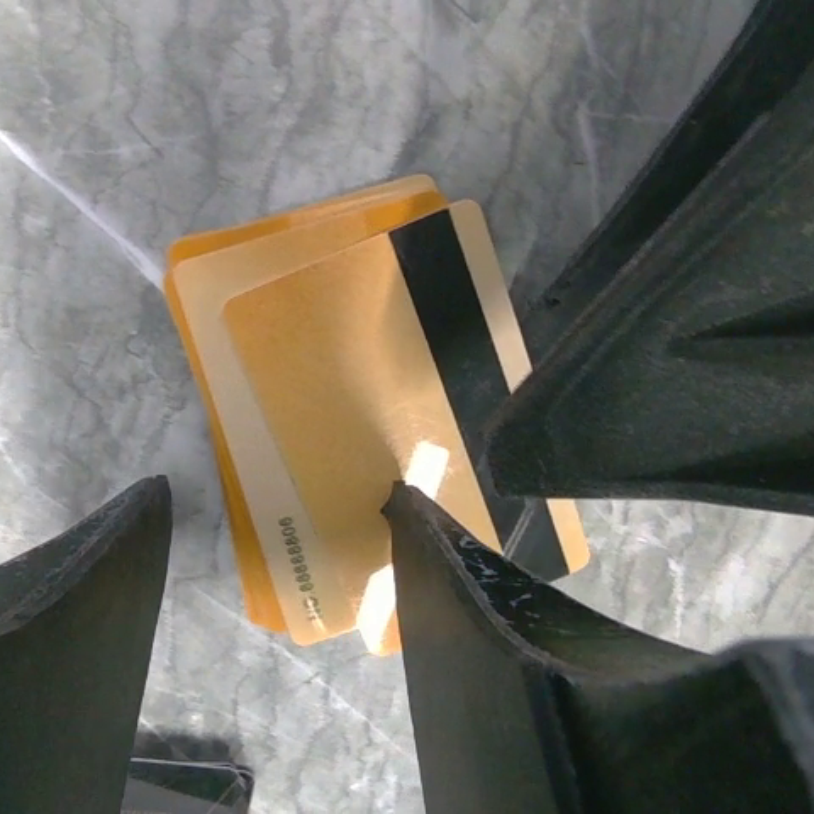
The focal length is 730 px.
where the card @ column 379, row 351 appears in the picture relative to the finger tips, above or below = above
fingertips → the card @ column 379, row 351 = 0.035m
